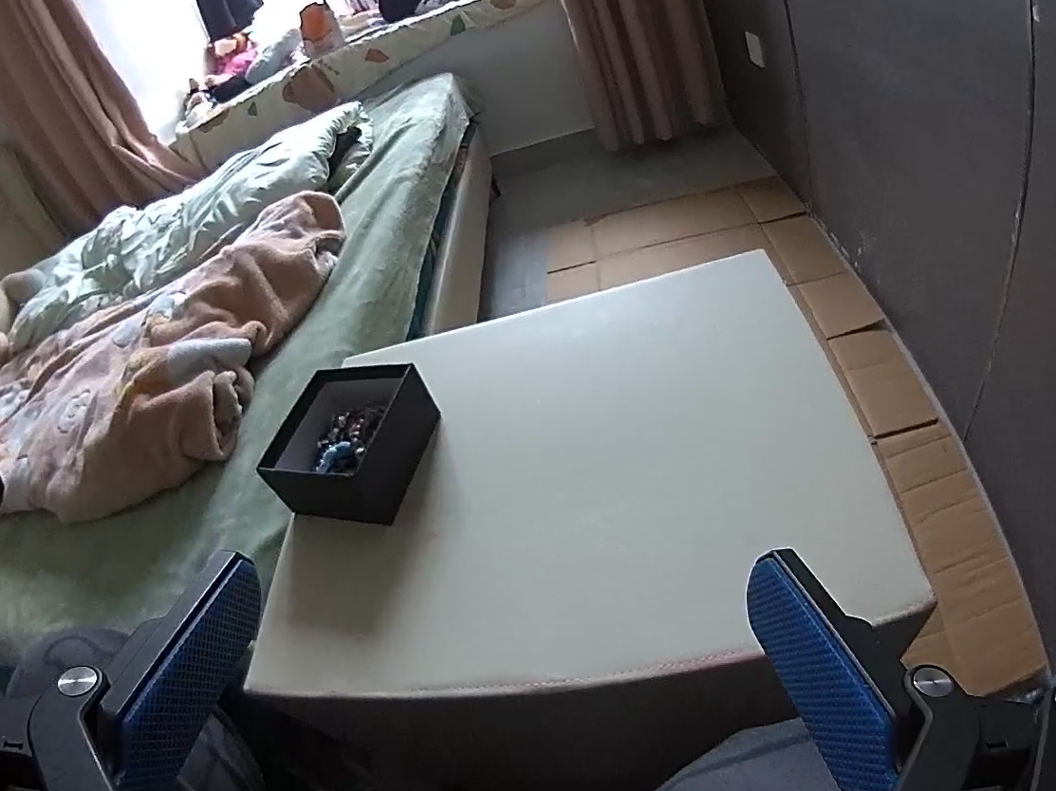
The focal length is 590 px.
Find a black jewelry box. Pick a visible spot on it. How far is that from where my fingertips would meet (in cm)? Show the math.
Where the fingertips would meet: at (506, 550), depth ≈ 12.9 cm
Black jewelry box: at (368, 492), depth ≈ 39.8 cm
Ahead = object depth − fingertip depth = 39.8 − 12.9 = 26.9 cm
Right of the fingertips ≈ -9.4 cm
Down from the fingertips ≈ 3.5 cm
Total distance = √(ahead² + right² + down²) = √(26.9² + (-9.4)² + 3.5²) = 28.7 cm
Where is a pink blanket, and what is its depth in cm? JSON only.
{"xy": [104, 415], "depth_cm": 56.2}
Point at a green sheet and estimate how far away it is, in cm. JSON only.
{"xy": [30, 574], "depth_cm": 54.3}
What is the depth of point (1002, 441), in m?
0.573
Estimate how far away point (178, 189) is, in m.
1.862
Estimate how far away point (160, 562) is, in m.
0.477
